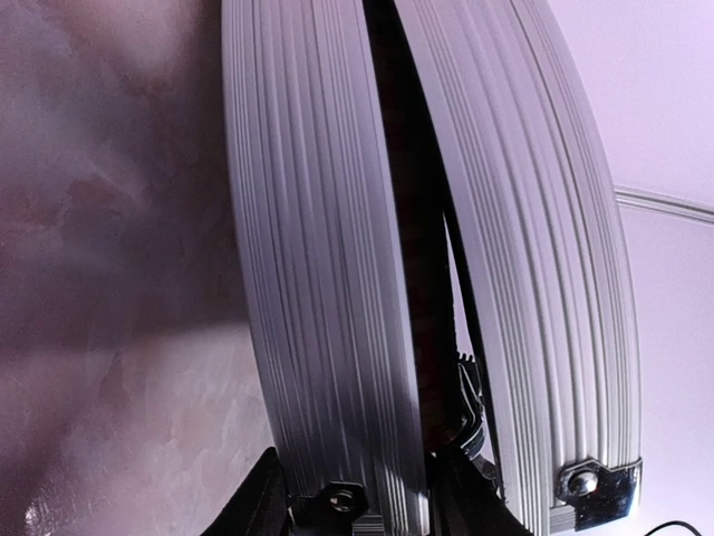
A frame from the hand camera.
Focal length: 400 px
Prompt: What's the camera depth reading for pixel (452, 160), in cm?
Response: 6.9

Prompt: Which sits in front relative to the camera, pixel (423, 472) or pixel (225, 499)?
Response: pixel (423, 472)

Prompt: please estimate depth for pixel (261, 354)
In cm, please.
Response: 7.3

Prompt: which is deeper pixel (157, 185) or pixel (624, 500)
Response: pixel (157, 185)

